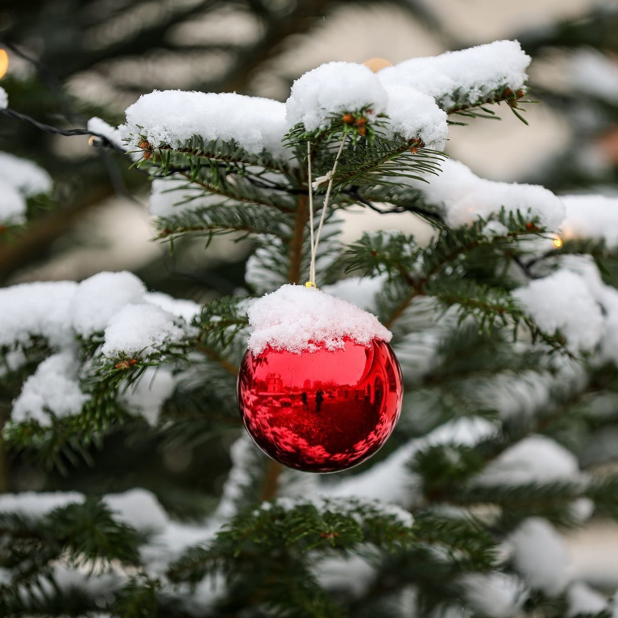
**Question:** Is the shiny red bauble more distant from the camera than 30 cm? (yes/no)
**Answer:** Yes.

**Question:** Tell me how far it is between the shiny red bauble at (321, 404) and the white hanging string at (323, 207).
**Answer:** Looks like 10 cm.

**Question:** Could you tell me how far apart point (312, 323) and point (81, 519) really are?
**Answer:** Estimated: 21 cm.

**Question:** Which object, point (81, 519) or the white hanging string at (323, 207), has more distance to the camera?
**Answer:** Probably point (81, 519).

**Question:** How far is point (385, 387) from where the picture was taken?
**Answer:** Maybe 45 cm.

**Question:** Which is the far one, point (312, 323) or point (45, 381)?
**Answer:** I'd go with point (45, 381).

